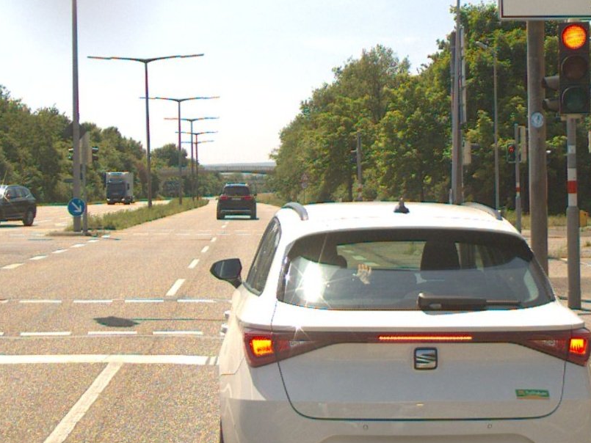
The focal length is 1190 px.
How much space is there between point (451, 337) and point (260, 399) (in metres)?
0.81

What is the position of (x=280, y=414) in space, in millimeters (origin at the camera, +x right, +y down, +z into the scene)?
(-61, 738, 4773)

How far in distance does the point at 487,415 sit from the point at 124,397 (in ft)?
15.2

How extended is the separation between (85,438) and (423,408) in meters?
3.23

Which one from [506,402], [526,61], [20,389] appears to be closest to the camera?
[506,402]

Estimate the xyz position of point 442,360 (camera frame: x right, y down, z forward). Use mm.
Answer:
(590, 534, 4785)

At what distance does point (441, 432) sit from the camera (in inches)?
185

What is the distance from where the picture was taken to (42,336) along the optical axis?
492 inches

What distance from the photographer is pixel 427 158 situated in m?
64.0

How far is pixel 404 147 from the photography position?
6361 cm

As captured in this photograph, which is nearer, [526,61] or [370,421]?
[370,421]

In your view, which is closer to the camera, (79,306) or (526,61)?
(79,306)

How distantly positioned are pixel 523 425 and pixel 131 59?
219ft

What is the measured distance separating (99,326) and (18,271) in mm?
9289

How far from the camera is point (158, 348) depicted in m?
11.5

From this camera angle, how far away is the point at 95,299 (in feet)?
54.7

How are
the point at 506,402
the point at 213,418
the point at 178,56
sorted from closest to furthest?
the point at 506,402
the point at 213,418
the point at 178,56

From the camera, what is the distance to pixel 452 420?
4744mm

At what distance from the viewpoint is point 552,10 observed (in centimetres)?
1694

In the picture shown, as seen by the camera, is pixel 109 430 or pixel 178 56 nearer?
pixel 109 430

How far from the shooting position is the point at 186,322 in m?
13.8

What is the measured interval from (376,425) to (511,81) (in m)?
58.1

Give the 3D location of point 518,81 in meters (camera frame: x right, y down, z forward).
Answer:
(12.98, -7.76, 68.81)
